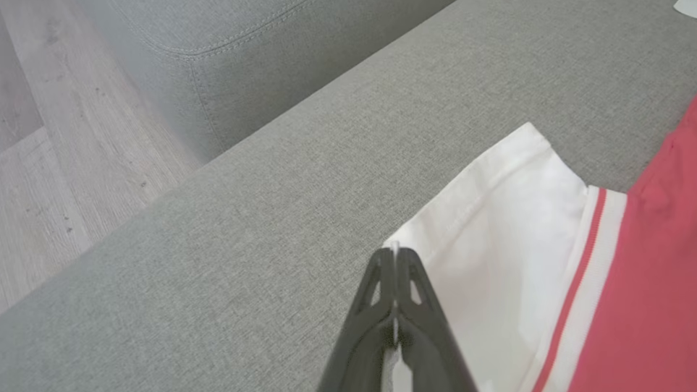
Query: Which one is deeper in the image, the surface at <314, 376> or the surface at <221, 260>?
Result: The surface at <221, 260>.
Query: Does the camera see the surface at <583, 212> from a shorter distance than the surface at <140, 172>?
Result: Yep.
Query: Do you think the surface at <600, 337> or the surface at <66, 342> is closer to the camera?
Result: The surface at <600, 337>.
